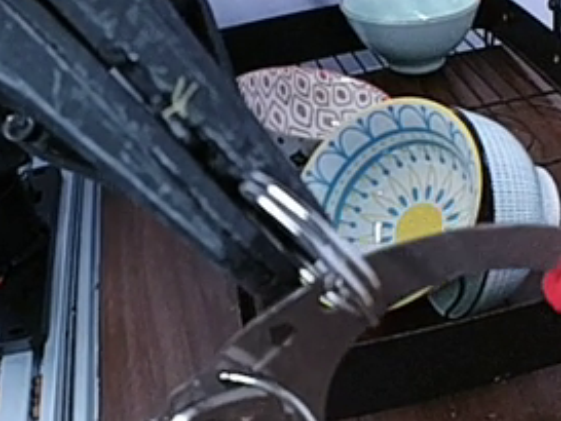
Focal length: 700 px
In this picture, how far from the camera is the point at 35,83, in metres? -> 0.076m, roughly.
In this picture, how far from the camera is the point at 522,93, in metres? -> 0.544m, roughly.
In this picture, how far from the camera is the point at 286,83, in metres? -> 0.489m, roughly.
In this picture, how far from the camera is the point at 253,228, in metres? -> 0.074m, roughly.
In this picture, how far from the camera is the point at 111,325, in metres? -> 0.427m, roughly.
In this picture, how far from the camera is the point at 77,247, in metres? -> 0.490m, roughly.
